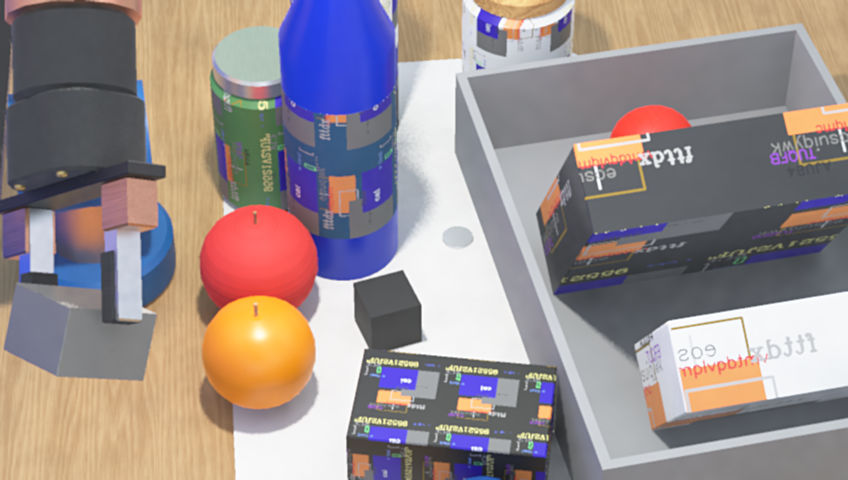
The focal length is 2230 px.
<question>From the camera's point of view, which is nearer: the box near (696, 199) or the block near (76, 334)? Tell me briefly.</question>
<answer>The closer one is the block.</answer>
<question>Depth to the surface at (445, 113), please. Tell me briefly.</question>
<answer>Depth: 1.67 m.</answer>
<question>Quick sanity check: the coin near (457, 237) more than 0.8 m out from the camera? Return a boolean.</question>
<answer>True</answer>
<question>the surface at (713, 113) or the surface at (56, 163) nearer to camera
Tell me briefly.</question>
<answer>Should be the surface at (56, 163).</answer>
<question>Estimate how far the block near (76, 334) lies from the box near (696, 199) in the physical scene. Tell me briefly.</question>
<answer>Looks like 0.53 m.</answer>
